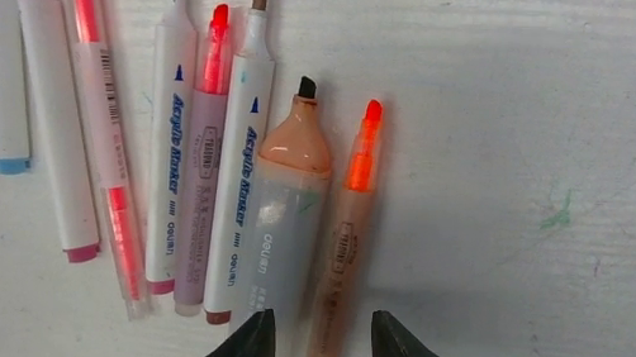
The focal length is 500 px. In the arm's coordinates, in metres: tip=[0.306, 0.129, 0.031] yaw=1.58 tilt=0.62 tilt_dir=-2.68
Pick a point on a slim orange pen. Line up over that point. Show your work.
Slim orange pen: pixel (340, 269)
Spot straight below the gripper: (336, 279)
Error right in the picture ≈ 0.002 m
Error up in the picture ≈ 0.004 m
Picture right, in the arm's axes = (cos(yaw), sin(yaw)) = (cos(1.58), sin(1.58)) = (-0.009, 1.000)
Picture up, in the arm's axes = (-sin(yaw), cos(yaw)) = (-1.000, -0.009)
Move = error right * picture right + error up * picture up = 0.002 * (-0.009, 1.000) + 0.004 * (-1.000, -0.009) = (-0.004, 0.002) m
Target = tip + move = (0.306, 0.129) + (-0.004, 0.002) = (0.302, 0.131) m
Length of the move = sqrt((-0.004)^2 + 0.002^2) = 0.004 m
Lined up before the move (within 0.02 m)? 0.004 < 0.02, so yes
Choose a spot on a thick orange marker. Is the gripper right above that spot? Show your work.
Thick orange marker: pixel (289, 199)
Spot straight below the gripper: (336, 279)
Error right in the picture ≈ -0.013 m
Error up in the picture ≈ 0.027 m
Picture right, in the arm's axes = (cos(yaw), sin(yaw)) = (cos(1.58), sin(1.58)) = (-0.009, 1.000)
Picture up, in the arm's axes = (-sin(yaw), cos(yaw)) = (-1.000, -0.009)
Move = error right * picture right + error up * picture up = -0.013 * (-0.009, 1.000) + 0.027 * (-1.000, -0.009) = (-0.027, -0.013) m
Target = tip + move = (0.306, 0.129) + (-0.027, -0.013) = (0.279, 0.116) m
Length of the move = sqrt((-0.027)^2 + (-0.013)^2) = 0.030 m
Lined up (within 0.02 m)? 0.030 >= 0.02, so no
